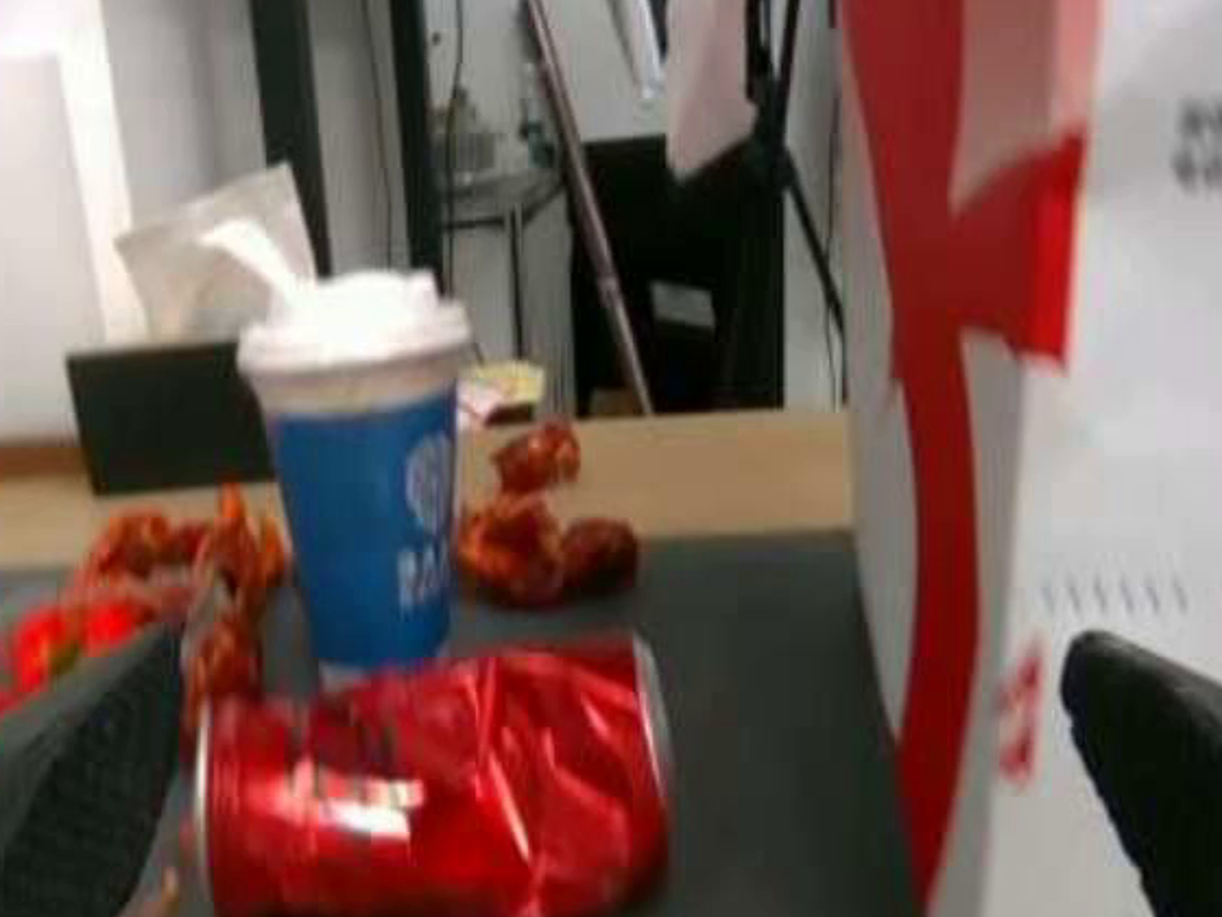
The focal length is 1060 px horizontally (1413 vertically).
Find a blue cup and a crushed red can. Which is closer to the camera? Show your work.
Blue cup: pixel (356, 367), depth: about 38.5 cm
Crushed red can: pixel (487, 793), depth: about 30.7 cm
Comparison: 30.7 < 38.5
Closer: crushed red can
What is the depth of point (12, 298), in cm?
80.7
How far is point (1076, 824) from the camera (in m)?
0.217
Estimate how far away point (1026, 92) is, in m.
0.194
